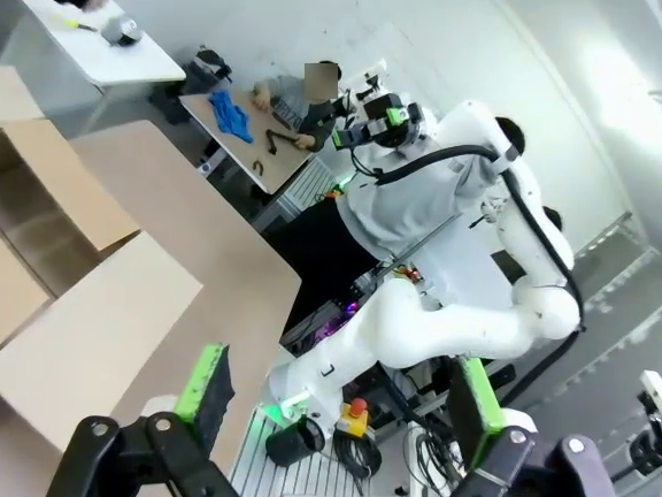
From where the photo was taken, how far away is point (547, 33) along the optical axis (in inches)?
97.69

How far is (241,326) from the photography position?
785 millimetres

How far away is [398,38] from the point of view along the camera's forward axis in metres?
2.84

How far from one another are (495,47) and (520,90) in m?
0.39

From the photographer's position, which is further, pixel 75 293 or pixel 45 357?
pixel 75 293

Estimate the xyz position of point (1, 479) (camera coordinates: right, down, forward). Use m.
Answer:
(-0.339, 0.237, 0.284)

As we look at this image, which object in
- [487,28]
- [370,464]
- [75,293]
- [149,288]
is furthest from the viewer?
[487,28]

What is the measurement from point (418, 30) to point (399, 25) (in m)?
0.15

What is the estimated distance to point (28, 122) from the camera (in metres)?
0.47

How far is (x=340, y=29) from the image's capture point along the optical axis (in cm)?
284.0

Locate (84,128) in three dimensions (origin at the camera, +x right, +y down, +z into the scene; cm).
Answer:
(-84.3, -41.7, 122.1)

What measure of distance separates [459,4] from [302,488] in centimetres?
321.7

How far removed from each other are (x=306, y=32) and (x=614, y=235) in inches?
128.66

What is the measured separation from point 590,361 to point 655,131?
69.42 inches

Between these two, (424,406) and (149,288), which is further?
(424,406)

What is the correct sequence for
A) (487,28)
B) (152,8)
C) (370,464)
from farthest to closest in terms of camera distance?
(487,28), (152,8), (370,464)

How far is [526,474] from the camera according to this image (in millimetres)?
86

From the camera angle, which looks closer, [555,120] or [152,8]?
[152,8]

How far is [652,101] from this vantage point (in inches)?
72.89

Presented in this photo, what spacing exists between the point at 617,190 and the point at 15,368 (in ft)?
13.46

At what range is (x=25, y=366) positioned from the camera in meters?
0.30

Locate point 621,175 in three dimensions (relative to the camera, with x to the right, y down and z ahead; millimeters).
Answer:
(2507, -638, 2966)

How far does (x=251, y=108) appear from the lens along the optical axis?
2.07m
